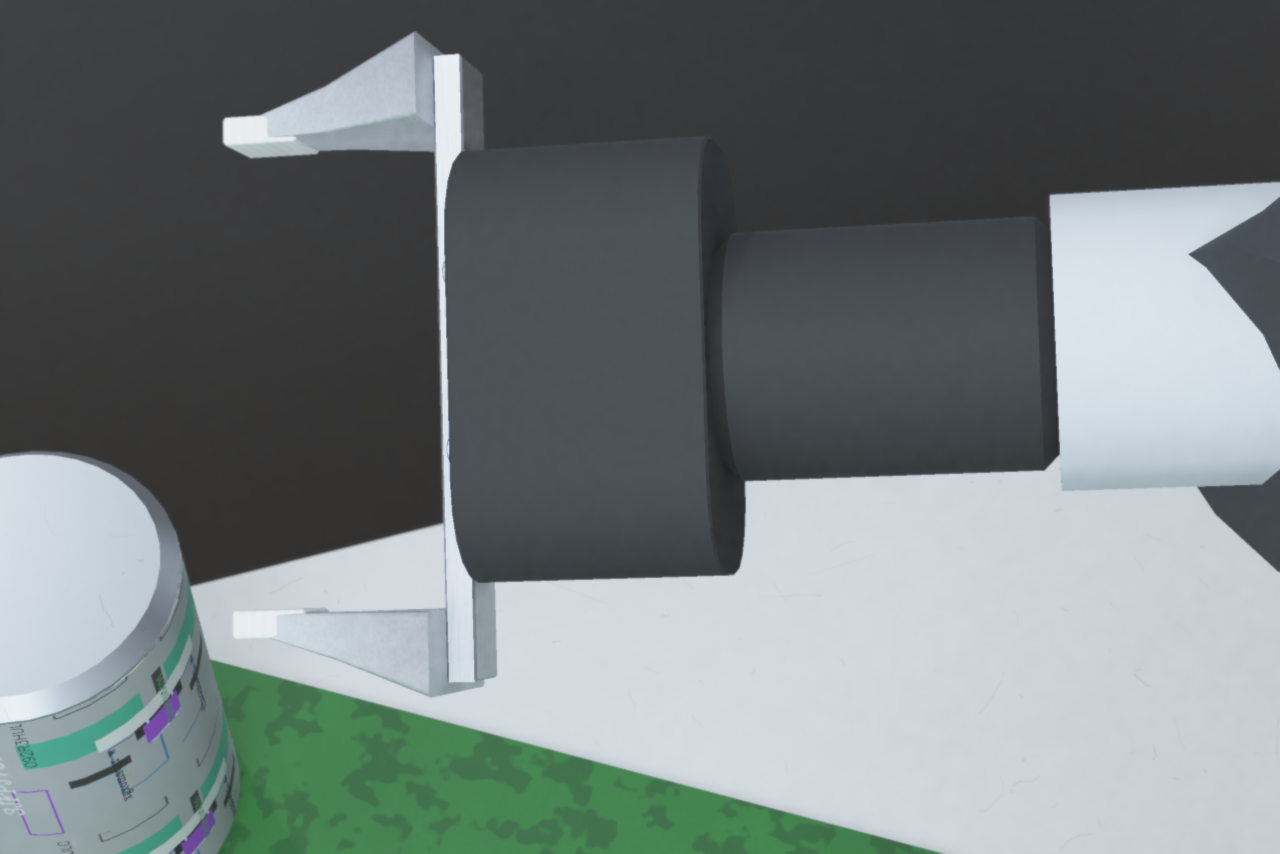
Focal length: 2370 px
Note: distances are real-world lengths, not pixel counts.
I want to know how far pixel (x=928, y=689) is from pixel (x=646, y=445).
Answer: Close to 0.234 m.
Pixel (x=646, y=445) or pixel (x=56, y=815): which one is nearer the camera?
Answer: Pixel (x=646, y=445) is nearer.
Pixel (x=442, y=211) — depth?
Answer: About 0.465 m.
Now determine: pixel (x=623, y=494) or pixel (x=928, y=689), which is farther from the camera?
Answer: Pixel (x=928, y=689), I'd say.
